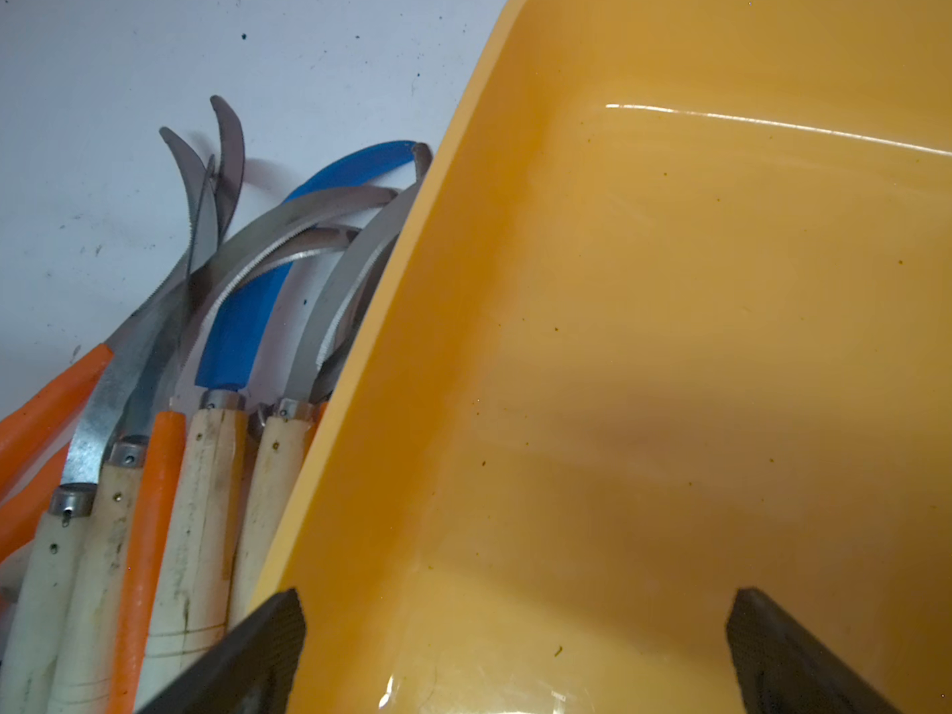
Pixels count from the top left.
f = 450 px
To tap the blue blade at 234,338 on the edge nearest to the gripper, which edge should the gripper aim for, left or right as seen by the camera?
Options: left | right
right
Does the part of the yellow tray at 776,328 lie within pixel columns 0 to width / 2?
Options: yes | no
no
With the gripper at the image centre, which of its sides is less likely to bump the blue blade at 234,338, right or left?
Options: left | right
right
